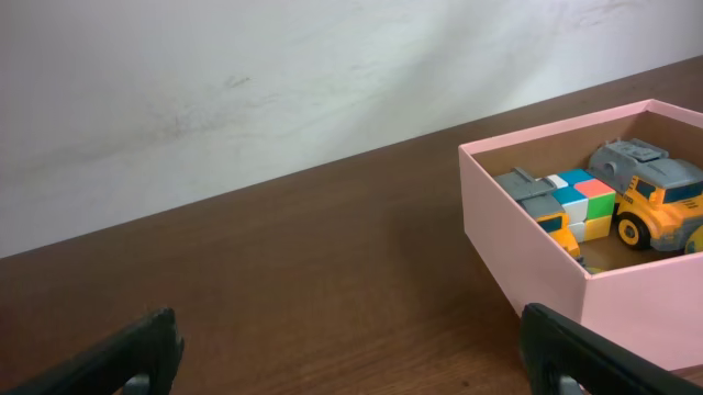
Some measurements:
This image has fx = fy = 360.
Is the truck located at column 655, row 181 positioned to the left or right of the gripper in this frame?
Right, that's it.
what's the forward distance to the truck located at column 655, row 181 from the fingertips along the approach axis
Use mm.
Around 192 mm forward.
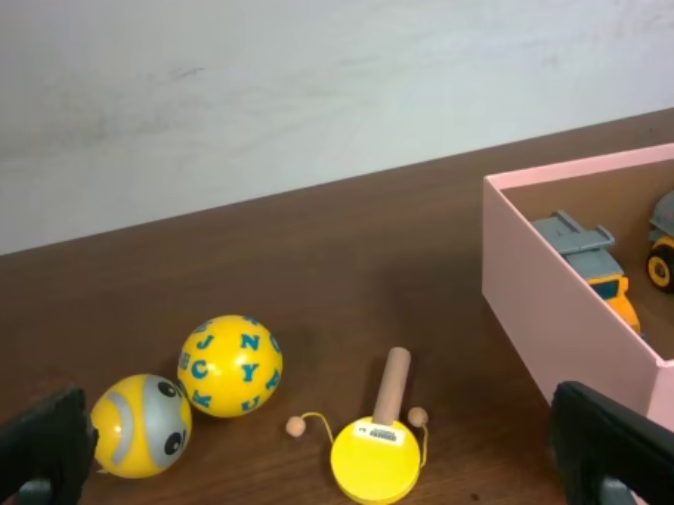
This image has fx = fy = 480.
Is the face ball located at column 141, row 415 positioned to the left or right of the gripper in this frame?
Left, that's it.
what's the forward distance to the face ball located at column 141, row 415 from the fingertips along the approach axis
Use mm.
Around 121 mm forward.
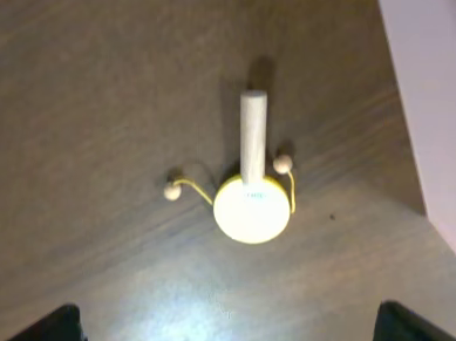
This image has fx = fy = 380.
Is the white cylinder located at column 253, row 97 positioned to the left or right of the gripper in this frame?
Right, that's it.
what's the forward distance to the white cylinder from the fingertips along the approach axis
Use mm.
Around 143 mm forward.
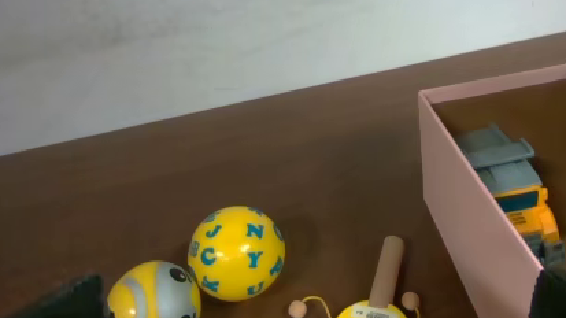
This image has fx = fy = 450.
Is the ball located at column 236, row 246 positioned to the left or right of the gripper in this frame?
Left, that's it.
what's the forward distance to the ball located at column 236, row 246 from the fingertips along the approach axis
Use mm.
Around 151 mm forward.
